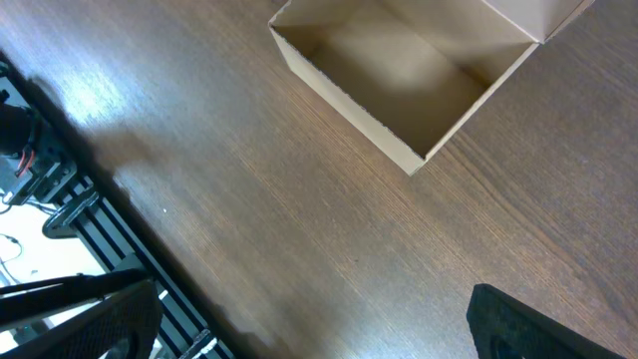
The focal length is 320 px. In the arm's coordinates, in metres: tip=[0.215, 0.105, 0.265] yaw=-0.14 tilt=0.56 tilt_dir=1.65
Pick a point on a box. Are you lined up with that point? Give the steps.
Box: pixel (406, 61)
Spot straight below the gripper: (349, 237)
Offset right in the image ≈ 0.068 m
Offset up in the image ≈ 0.205 m
Image right, in the arm's axes = (cos(yaw), sin(yaw)) = (cos(-0.14), sin(-0.14)) = (0.990, -0.140)
Image up, in the arm's axes = (-sin(yaw), cos(yaw)) = (0.140, 0.990)
Move = offset right × image right + offset up × image up = 0.068 × (0.990, -0.140) + 0.205 × (0.140, 0.990) = (0.096, 0.193) m
Goal = tip + move = (0.215, 0.105) + (0.096, 0.193) = (0.311, 0.298) m
Distance to move = √(0.096² + 0.193²) = 0.216 m
Lined up (within 0.02 m)? 0.216 ≥ 0.02, so no
